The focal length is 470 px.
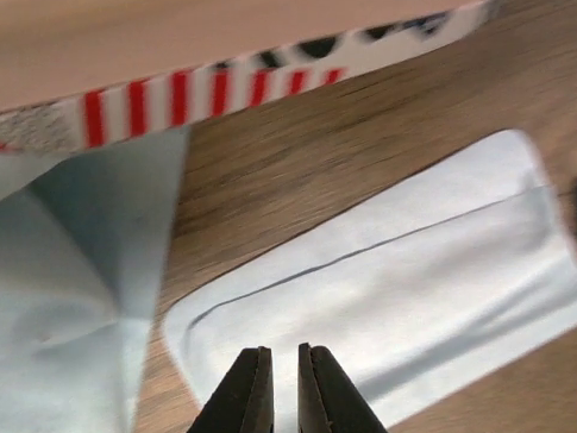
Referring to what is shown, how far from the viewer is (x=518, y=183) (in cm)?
15.8

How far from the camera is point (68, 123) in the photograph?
8.4 centimetres

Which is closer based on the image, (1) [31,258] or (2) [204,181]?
(1) [31,258]

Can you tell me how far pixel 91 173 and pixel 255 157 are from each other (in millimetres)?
48

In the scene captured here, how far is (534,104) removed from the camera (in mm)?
154

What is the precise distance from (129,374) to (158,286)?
2.9 centimetres

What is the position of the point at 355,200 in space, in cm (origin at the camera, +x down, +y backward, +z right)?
(-0.5, -14.9, 2.1)

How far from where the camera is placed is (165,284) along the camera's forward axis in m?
0.14

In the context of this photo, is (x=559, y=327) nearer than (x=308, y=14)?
No

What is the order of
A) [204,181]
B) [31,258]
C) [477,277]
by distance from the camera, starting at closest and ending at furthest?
[31,258] < [204,181] < [477,277]

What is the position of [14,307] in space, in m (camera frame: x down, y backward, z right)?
(0.025, -0.125, -0.074)

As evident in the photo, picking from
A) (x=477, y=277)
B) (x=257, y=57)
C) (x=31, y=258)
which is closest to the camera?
(x=257, y=57)

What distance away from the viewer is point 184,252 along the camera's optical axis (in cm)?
14.2

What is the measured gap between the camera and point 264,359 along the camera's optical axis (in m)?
0.09

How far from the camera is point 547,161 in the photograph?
0.16m

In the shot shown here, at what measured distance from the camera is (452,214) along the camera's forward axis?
0.15 m

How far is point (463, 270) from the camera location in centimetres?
15.9

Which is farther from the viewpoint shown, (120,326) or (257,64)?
(120,326)

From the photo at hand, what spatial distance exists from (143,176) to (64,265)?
3.3 centimetres

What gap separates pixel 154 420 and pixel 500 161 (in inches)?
5.54

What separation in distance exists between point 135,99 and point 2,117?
2.3 centimetres

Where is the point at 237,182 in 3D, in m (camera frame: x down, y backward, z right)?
(-0.010, -0.141, -0.016)

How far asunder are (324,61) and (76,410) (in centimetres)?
11.3
